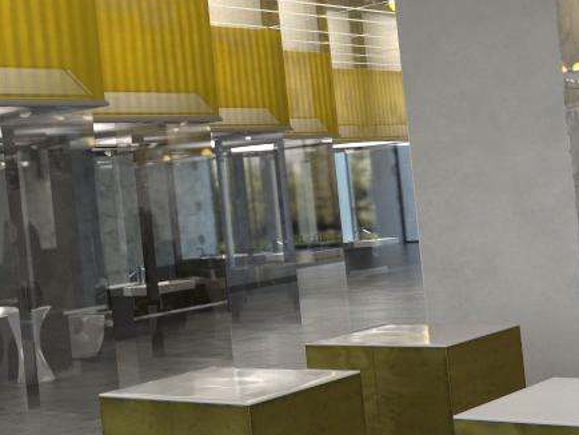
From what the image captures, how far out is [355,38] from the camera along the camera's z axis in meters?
27.3

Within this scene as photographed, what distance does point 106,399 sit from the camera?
868cm

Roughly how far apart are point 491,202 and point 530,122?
92cm

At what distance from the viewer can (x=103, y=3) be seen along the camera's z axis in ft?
55.5

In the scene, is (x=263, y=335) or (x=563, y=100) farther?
(x=263, y=335)

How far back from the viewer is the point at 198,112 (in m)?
18.8

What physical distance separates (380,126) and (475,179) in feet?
69.2

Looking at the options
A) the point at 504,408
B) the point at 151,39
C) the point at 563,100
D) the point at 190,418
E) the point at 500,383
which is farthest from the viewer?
the point at 151,39

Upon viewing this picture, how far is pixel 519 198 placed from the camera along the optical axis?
1353 centimetres

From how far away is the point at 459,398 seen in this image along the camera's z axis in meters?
10.8

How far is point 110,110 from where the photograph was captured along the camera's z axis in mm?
16869

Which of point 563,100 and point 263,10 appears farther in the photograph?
point 263,10

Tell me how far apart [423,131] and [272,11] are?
8571 mm

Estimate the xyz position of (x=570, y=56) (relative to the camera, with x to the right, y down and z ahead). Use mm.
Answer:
(2686, -1650, 13464)

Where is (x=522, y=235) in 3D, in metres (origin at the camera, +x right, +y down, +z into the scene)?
(2.26, 0.19, 13.54)

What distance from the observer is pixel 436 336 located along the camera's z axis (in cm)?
1127

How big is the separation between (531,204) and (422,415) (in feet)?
11.5

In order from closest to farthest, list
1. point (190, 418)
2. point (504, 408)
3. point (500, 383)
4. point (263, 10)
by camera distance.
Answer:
point (504, 408) → point (190, 418) → point (500, 383) → point (263, 10)

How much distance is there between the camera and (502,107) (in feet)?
44.5

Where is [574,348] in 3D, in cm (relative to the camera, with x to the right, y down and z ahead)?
(269, 134, 1337)

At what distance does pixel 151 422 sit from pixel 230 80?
14659 millimetres

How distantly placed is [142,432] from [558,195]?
20.6 feet

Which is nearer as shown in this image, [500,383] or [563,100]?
[500,383]
